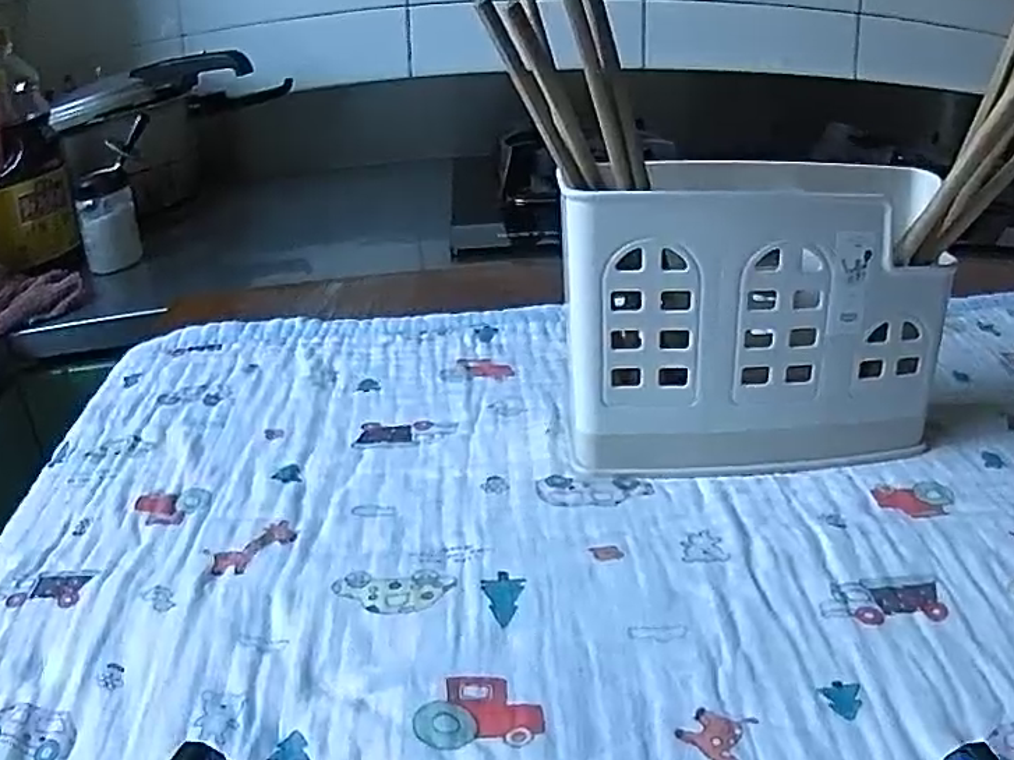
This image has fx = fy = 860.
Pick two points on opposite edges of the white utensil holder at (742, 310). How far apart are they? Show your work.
Actual span ≈ 15.6 cm
Edge pixels: (755, 163), (764, 469)
Span in pixels = √((764 − 755)² + (469 − 163)²) = 306 px
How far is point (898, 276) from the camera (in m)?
0.38
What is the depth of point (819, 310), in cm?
38.4
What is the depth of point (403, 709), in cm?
29.7
